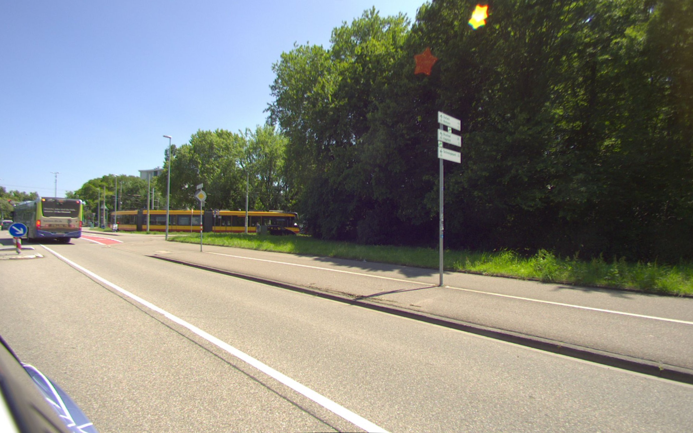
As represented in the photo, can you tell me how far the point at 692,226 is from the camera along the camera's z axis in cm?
1289

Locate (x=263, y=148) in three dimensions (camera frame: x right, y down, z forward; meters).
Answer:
(-14.81, -12.40, 68.40)

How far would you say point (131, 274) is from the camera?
1093 cm

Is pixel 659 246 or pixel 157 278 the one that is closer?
pixel 157 278

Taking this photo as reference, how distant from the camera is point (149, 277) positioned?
33.9ft

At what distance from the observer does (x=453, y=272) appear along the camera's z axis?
10255 mm

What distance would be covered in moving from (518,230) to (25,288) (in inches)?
766

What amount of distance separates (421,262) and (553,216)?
8539 mm

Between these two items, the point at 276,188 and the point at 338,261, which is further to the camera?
the point at 276,188

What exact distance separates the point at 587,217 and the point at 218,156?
203 feet

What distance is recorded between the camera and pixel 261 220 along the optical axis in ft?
170

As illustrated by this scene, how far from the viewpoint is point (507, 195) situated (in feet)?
52.2

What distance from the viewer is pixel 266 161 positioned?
6144cm

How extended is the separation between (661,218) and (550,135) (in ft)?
24.2

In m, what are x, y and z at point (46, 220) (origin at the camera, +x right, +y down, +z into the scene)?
(-19.25, 0.31, 23.54)

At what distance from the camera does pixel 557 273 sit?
8600 mm

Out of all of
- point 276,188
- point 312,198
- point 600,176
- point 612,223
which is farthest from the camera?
point 276,188

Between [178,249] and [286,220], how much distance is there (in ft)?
103

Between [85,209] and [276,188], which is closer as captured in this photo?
[85,209]

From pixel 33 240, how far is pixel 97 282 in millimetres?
22393

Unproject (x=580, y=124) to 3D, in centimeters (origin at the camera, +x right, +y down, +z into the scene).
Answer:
(1418, -521, 2130)

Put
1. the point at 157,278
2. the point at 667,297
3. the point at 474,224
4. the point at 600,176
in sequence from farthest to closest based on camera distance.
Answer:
the point at 474,224, the point at 600,176, the point at 157,278, the point at 667,297

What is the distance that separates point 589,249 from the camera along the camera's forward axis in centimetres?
1488
